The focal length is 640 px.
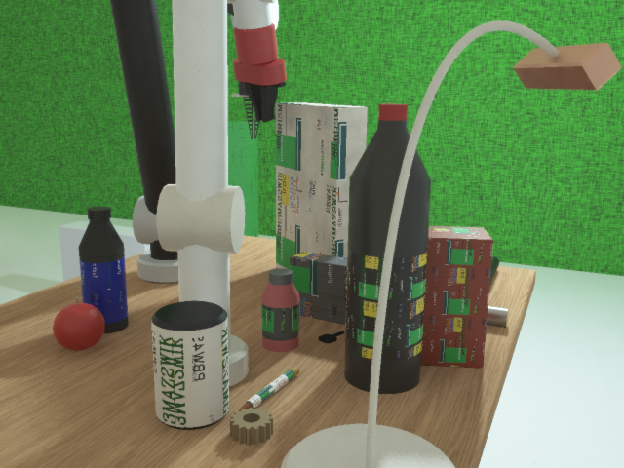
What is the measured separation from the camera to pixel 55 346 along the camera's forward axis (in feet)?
2.670

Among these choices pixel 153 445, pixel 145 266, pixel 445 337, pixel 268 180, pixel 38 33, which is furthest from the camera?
pixel 38 33

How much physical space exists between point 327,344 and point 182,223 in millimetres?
275

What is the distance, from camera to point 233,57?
4.139 m

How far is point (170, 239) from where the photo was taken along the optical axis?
673mm

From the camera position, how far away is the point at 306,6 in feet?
12.723

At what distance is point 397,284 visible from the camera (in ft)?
2.203

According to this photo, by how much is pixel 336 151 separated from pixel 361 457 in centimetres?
51.4

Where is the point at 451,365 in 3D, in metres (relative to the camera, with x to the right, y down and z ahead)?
(0.169, 0.158, 0.769)

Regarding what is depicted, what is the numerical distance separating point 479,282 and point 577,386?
1.700 meters

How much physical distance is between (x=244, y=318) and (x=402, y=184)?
49.5cm

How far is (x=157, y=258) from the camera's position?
1085 mm

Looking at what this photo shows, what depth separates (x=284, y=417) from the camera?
64.8 centimetres

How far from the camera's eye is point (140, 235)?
1074 millimetres

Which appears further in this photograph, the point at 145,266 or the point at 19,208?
the point at 19,208

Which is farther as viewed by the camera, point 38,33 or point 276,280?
point 38,33

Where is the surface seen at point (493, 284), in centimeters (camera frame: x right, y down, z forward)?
(31.2, 8.6, 109.2)
